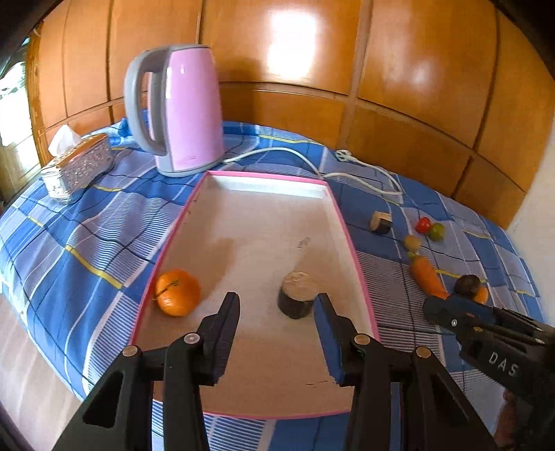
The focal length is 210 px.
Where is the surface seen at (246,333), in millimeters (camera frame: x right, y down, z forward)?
(-24, 77, 167)

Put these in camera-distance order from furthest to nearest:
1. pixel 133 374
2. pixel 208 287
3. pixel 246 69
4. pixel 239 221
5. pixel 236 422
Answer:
pixel 246 69
pixel 239 221
pixel 208 287
pixel 236 422
pixel 133 374

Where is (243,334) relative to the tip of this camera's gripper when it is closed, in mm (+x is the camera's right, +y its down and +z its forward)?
(-27, 44, 36)

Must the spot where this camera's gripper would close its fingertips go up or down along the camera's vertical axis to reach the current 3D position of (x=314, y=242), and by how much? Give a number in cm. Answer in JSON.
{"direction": "up", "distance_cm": 3.4}

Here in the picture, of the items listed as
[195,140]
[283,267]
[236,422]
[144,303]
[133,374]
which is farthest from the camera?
[195,140]

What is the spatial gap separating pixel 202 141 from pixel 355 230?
0.289 m

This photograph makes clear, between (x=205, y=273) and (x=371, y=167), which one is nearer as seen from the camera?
(x=205, y=273)

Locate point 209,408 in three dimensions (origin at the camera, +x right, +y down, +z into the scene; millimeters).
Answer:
(-49, 124, 117)

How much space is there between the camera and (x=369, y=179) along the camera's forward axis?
39.1 cm

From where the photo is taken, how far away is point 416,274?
228 millimetres

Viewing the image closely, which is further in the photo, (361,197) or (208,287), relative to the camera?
(361,197)

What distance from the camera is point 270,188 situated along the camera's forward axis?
0.319 metres

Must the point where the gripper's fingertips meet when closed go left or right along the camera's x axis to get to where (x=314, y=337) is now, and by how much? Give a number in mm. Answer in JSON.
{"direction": "right", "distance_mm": 34}

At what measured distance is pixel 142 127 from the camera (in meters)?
0.233

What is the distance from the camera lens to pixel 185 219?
23.4cm

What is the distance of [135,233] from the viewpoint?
23.7 cm

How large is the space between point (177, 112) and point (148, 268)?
0.803 feet

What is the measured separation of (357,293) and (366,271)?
6.4cm

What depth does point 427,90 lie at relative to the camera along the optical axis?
1.021ft

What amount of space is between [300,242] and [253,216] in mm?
73

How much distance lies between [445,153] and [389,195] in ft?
0.896

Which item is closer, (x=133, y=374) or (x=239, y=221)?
(x=133, y=374)

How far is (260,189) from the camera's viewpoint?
0.320 metres

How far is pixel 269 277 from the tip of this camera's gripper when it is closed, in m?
0.083

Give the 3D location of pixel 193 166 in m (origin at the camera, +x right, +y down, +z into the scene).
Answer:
(-0.146, -0.133, 0.340)

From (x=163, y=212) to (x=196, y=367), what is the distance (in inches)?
10.13

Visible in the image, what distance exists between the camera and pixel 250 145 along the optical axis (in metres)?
0.474
